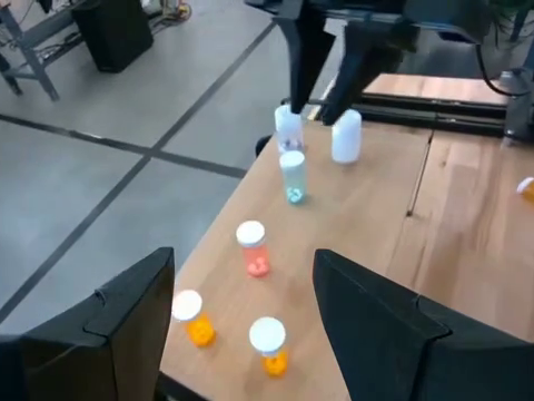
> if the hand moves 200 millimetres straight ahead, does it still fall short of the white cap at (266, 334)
No.
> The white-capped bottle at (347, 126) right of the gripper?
Yes.
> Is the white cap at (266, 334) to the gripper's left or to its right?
Right.
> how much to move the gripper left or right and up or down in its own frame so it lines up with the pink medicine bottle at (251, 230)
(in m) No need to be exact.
Right 0.02 metres / down 0.08 metres.
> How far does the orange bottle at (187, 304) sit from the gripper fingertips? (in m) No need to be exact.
0.20 metres.
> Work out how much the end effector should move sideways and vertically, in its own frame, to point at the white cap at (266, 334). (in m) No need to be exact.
Right 0.02 metres / down 0.13 metres.
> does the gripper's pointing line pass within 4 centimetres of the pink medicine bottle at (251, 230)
No.
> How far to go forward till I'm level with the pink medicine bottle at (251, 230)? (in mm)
209 millimetres.
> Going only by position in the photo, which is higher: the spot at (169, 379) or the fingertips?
The fingertips.
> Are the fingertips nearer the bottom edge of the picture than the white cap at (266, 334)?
No.
